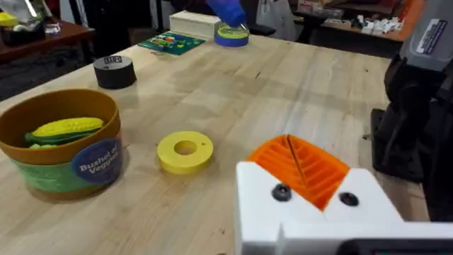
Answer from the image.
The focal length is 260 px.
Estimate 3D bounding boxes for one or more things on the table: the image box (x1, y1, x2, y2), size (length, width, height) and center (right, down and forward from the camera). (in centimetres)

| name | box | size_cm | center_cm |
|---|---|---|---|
| yellow ring | [157, 131, 213, 174] | [8.4, 8.2, 1.6] | [-6.6, 4.2, 41.1] |

